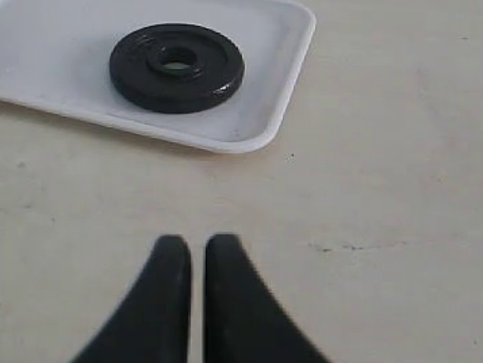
**Distance of the disc at x=169, y=68 from the gripper fingertips? In cm, please.**
34.9 cm

**Distance of the white tray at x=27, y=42 from the gripper fingertips? In cm, please.**
40.1 cm

